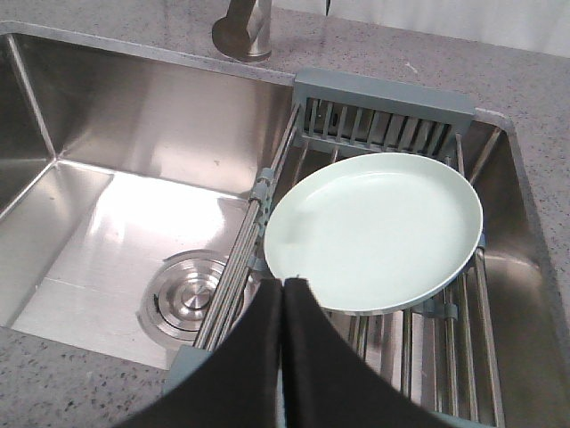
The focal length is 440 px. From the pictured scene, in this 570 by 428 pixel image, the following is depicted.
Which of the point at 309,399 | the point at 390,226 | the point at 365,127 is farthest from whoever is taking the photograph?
the point at 365,127

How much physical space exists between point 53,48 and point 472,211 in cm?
50.0

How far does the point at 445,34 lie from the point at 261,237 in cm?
42.3

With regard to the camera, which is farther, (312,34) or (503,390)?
(312,34)

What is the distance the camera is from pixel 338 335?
88 millimetres

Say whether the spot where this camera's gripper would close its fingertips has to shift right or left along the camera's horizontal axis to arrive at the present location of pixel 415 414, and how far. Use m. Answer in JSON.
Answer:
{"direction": "right", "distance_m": 0.018}

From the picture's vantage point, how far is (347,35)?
59.7 cm

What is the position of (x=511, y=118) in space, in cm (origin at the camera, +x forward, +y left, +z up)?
(46.7, -23.8, 8.7)

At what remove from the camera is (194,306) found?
1.666 feet

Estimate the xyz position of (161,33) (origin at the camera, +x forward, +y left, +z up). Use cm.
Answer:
(55.5, 15.6, 21.0)

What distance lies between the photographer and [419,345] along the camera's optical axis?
0.37m

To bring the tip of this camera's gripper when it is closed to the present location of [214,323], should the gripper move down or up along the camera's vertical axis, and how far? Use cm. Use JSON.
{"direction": "down", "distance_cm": 5.3}

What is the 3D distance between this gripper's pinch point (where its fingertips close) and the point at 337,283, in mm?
238

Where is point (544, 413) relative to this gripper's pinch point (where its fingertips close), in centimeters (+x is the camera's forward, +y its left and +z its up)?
(14.3, -15.4, -9.7)

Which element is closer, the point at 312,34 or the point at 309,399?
the point at 309,399

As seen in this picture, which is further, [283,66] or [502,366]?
[283,66]

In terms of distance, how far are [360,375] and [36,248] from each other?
1.864 ft

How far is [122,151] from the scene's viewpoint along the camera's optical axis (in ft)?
2.02

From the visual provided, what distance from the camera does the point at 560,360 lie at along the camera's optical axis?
0.27 m

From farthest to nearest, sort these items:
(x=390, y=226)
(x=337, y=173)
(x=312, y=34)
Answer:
(x=312, y=34) > (x=337, y=173) > (x=390, y=226)

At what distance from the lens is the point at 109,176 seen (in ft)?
2.10

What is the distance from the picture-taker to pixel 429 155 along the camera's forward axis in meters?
0.50

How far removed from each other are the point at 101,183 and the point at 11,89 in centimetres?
16.0

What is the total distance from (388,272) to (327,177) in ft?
0.46

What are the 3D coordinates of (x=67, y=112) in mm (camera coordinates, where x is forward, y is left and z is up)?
(585, 288, 116)

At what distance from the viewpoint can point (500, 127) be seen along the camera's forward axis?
460 millimetres
